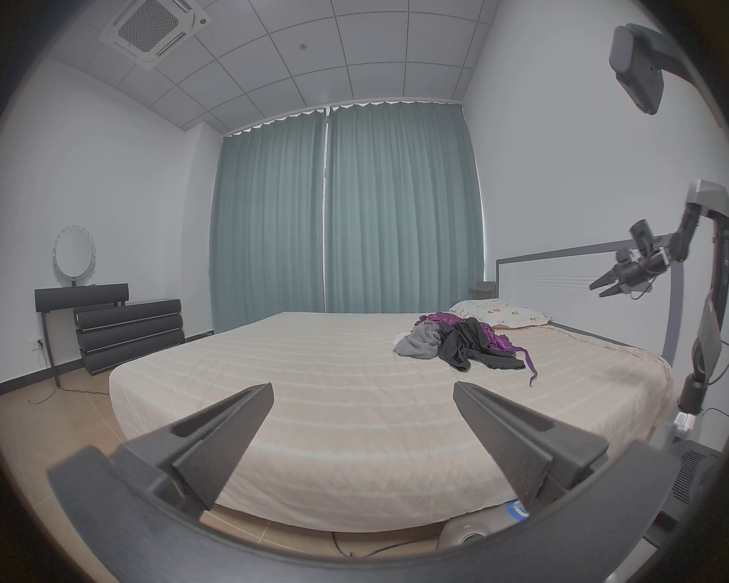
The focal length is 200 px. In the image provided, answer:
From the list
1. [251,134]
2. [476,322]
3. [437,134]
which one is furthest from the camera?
[251,134]

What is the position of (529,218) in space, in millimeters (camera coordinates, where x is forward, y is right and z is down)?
(1092, 1174, -517)

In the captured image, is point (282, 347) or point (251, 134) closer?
point (282, 347)

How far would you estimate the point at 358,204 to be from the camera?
1951mm

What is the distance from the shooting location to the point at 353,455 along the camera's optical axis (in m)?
0.280

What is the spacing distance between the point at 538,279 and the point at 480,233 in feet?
3.215

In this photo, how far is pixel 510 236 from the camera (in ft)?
4.457

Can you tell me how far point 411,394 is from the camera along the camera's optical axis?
1.523 ft

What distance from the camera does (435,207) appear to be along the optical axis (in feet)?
6.153

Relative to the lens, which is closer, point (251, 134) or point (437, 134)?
point (437, 134)

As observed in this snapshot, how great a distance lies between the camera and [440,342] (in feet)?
2.401

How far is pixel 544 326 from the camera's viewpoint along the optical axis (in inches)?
35.01

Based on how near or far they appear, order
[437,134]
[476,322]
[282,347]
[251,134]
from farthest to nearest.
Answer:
1. [251,134]
2. [437,134]
3. [282,347]
4. [476,322]

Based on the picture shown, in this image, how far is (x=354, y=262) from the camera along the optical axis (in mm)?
1997

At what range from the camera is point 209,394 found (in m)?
0.402

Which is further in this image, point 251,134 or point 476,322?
point 251,134

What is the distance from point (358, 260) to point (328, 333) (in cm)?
109.0

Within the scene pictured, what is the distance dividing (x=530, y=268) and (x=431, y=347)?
106.5 cm

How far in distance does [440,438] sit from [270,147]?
3013 millimetres

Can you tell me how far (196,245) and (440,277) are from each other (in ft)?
9.537

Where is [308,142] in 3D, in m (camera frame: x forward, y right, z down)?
(1.956, -0.665, -1.781)

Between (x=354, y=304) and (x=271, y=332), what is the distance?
1082 millimetres

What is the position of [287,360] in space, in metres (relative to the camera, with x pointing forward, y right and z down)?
(0.674, -0.279, 0.253)
